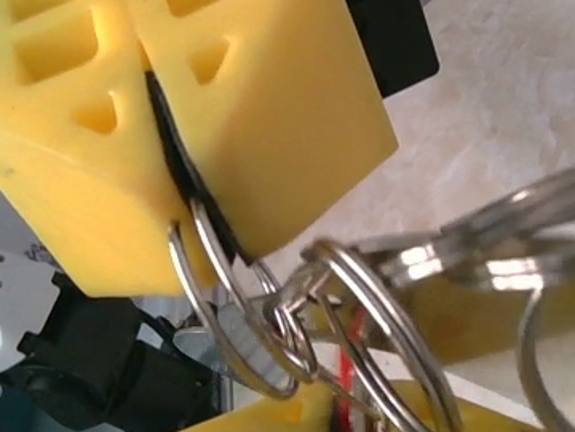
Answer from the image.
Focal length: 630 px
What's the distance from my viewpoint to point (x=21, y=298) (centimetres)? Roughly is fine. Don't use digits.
forty-two centimetres
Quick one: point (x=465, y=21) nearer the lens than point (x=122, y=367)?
no
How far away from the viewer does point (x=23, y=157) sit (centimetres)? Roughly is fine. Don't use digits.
seven centimetres
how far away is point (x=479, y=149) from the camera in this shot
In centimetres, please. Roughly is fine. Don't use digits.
forty-three centimetres
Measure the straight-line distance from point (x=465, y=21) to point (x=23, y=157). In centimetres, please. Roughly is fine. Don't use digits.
fifty-four centimetres
